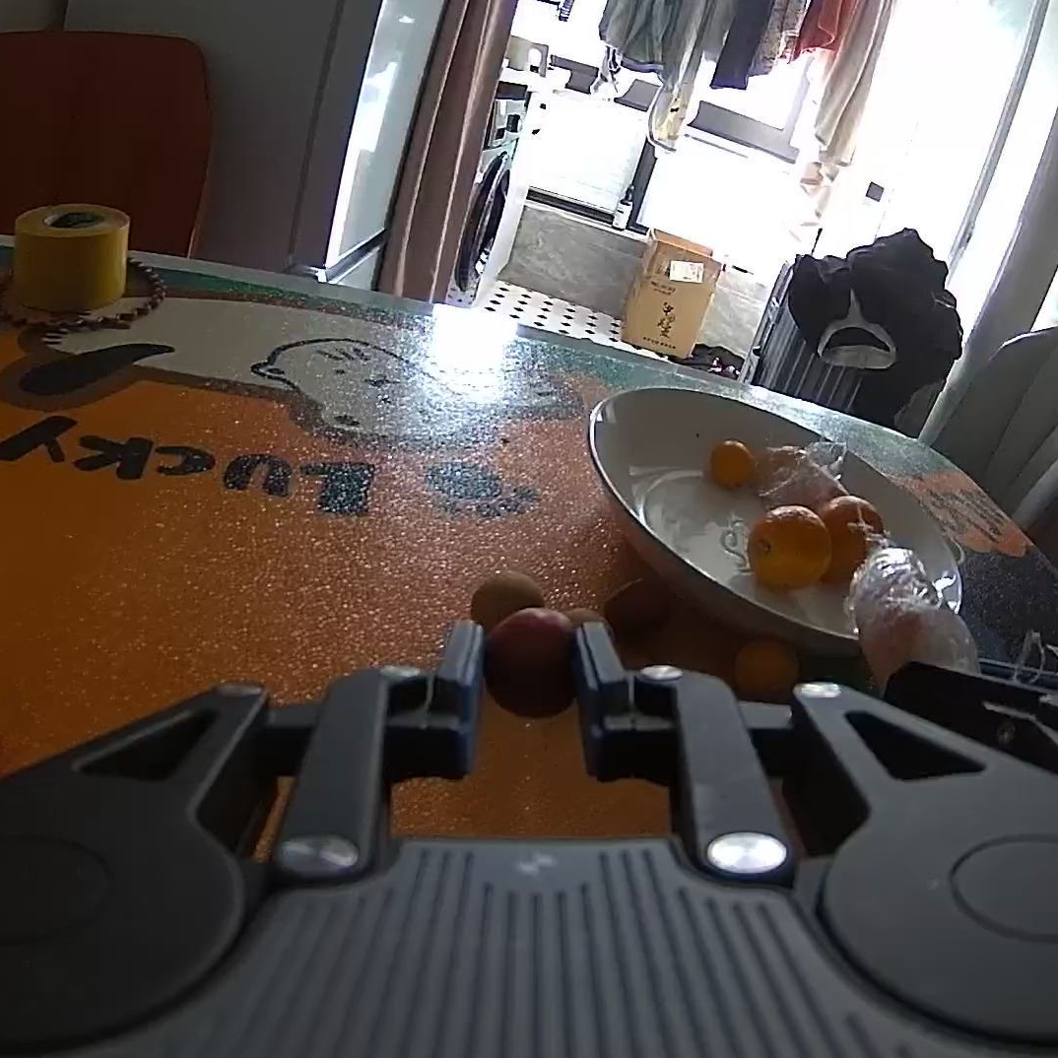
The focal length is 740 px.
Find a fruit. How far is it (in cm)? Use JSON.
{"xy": [790, 545], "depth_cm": 30.7}
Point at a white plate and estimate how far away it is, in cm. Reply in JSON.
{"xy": [653, 437], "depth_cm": 38.7}
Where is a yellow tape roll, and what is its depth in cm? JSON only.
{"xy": [68, 246], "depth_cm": 35.9}
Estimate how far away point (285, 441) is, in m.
0.33
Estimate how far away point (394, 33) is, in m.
0.90
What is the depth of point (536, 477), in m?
0.36
